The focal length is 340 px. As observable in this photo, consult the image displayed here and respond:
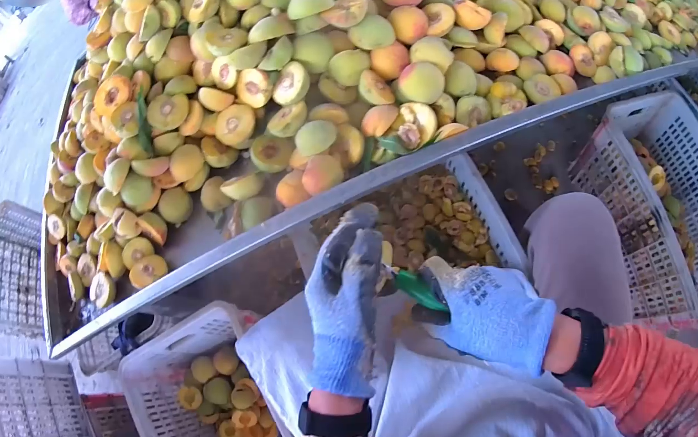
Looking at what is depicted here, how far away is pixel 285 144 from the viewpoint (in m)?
0.500

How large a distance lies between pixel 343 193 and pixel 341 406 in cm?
26.3

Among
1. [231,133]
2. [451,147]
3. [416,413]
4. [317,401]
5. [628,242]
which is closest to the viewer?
[317,401]

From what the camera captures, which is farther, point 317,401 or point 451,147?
point 451,147

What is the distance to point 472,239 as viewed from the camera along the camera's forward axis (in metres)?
0.615

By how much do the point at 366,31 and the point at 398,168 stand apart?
0.209 meters

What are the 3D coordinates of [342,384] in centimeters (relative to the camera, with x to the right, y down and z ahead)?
(-0.5, 12.8, 24.1)

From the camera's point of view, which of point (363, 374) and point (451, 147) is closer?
point (363, 374)

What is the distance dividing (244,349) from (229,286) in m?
0.474

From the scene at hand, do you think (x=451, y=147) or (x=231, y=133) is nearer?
(x=451, y=147)

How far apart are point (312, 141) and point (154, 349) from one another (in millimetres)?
548

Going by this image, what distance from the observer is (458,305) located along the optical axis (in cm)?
24.6

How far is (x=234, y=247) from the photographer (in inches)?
16.72

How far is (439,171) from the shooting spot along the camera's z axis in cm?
68.4

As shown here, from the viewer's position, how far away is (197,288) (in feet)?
2.805

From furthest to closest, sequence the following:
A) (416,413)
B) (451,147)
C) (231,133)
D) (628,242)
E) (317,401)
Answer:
(628,242)
(231,133)
(451,147)
(416,413)
(317,401)

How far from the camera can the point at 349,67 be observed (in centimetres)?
45.8

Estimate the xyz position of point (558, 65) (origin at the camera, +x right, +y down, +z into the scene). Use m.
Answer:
(0.350, -0.275, 0.457)

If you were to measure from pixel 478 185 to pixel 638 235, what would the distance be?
42.9cm

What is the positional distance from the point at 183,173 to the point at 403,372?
436mm

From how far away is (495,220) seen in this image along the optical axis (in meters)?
0.573

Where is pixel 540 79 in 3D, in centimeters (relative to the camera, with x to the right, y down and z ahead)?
(30.1, -23.3, 44.9)

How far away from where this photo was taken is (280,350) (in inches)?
16.49
